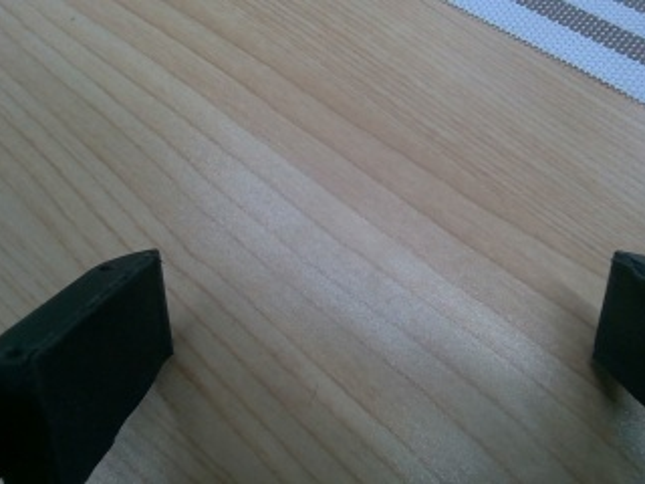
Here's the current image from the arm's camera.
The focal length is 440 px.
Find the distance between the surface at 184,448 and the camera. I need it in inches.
3.6 in
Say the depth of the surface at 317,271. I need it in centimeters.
10.6 cm
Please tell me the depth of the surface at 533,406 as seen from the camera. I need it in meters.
0.091 m
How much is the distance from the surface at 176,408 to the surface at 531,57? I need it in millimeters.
139 mm
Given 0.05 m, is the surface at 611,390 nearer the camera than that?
No
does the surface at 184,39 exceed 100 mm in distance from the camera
Yes
